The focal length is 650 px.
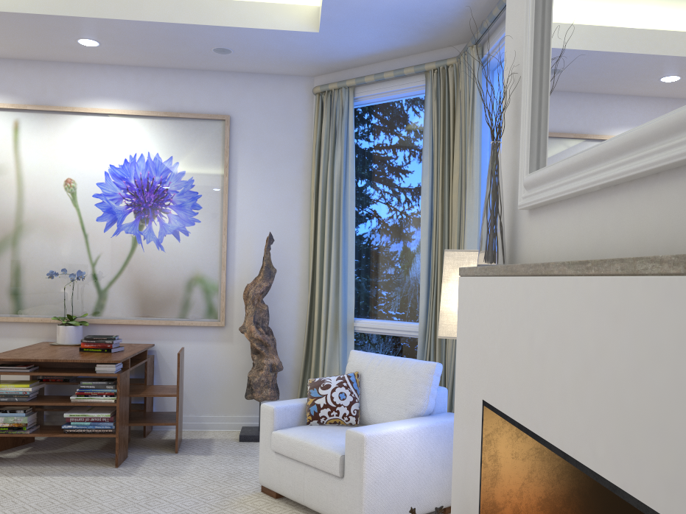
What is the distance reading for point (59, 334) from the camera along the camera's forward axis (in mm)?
4283

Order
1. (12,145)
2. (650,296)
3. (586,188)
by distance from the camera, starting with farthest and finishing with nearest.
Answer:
(12,145) → (586,188) → (650,296)

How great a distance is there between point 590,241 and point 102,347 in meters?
3.32

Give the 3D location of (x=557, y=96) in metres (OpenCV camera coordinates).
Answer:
(0.50, -0.37, 1.52)

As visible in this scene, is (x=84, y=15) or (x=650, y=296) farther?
(x=84, y=15)

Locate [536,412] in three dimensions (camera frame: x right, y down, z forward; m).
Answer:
(0.40, 0.32, 1.32)

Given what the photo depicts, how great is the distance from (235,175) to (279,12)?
120cm

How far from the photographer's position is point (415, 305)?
4.13 metres

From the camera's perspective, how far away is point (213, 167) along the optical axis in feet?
15.0

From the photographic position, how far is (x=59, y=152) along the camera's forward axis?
4.51 metres

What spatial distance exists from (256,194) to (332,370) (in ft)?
4.37

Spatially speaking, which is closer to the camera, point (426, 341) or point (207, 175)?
point (426, 341)

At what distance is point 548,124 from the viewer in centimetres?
157

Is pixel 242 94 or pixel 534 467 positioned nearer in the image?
pixel 534 467

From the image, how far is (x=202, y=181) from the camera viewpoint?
4.57 m

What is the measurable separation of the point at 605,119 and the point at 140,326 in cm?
384

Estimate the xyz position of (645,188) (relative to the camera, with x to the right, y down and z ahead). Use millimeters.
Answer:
(526, -119, 1135)

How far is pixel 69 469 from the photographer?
3.54 m

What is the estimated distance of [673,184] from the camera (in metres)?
1.05

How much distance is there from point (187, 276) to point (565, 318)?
3.66m

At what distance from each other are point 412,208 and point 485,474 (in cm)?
265

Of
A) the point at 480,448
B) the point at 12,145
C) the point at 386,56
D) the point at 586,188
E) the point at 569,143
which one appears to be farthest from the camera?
the point at 12,145

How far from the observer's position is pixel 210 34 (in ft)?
12.9
